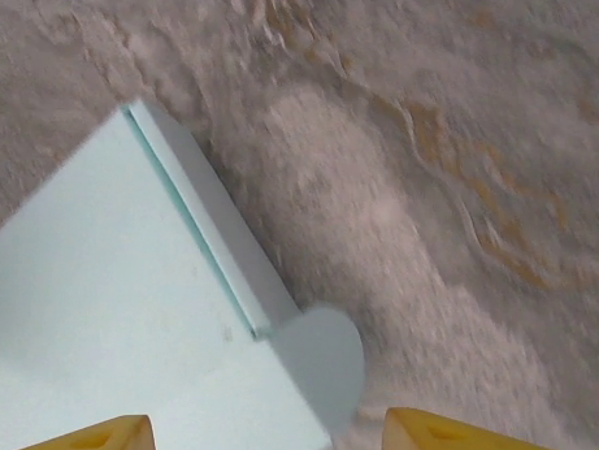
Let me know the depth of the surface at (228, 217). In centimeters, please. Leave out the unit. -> 19
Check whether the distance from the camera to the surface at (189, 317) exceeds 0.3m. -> No.
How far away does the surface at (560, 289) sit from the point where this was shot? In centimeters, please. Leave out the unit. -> 17
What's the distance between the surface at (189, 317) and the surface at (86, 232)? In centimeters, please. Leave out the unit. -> 6
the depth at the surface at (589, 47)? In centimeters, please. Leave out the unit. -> 17
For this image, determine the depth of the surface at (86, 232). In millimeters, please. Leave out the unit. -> 190
